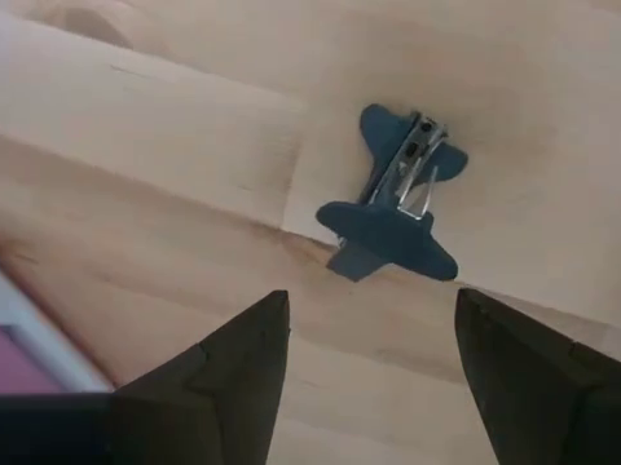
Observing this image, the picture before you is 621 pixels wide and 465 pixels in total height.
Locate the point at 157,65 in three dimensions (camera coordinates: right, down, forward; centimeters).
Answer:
(-5.3, -5.8, 14.9)

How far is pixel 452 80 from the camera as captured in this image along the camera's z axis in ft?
0.442

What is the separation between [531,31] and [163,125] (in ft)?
0.420

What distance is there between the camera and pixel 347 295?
0.177 m

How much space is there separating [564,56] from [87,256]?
7.78 inches

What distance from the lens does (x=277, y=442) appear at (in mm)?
223

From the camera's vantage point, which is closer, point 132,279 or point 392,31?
point 392,31

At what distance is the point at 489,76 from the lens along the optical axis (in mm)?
132

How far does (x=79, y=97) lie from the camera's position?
0.158 meters

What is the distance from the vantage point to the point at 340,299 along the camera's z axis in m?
0.178

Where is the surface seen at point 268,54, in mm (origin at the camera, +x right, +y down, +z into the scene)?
(-14, -59, 141)

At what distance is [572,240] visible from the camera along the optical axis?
151mm

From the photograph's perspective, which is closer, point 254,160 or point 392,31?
point 392,31

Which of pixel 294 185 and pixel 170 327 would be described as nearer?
pixel 294 185

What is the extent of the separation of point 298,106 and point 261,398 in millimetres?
101

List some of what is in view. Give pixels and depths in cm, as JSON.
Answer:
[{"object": "small dark-blue winged staple remover", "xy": [388, 206], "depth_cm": 14.1}]

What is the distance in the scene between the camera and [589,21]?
0.397ft

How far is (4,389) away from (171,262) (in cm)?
7.3
